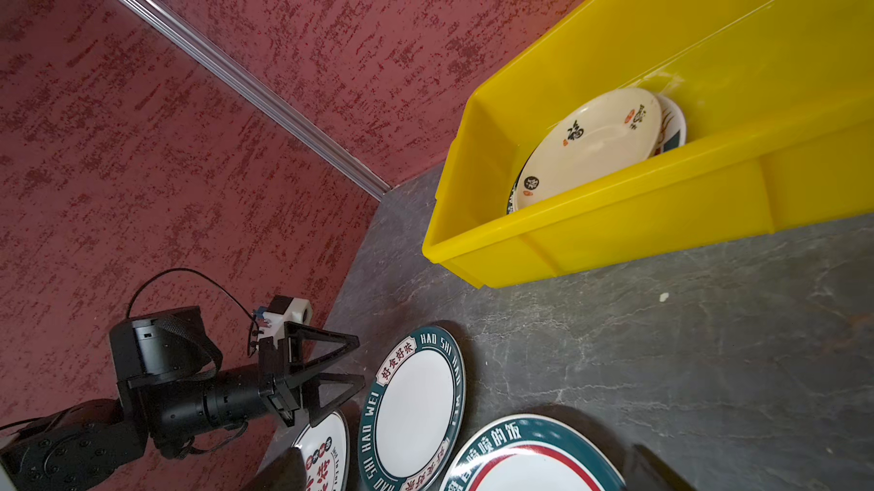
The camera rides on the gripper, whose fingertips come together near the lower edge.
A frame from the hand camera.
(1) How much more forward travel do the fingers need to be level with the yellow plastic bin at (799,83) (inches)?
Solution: 8.4
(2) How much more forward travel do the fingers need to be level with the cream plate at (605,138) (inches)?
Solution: 11.8
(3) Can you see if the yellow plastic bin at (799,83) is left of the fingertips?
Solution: No.
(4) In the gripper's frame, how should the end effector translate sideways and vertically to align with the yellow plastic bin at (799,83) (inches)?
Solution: right by 9.8, then up by 4.1
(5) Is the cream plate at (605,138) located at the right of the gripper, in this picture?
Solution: Yes.
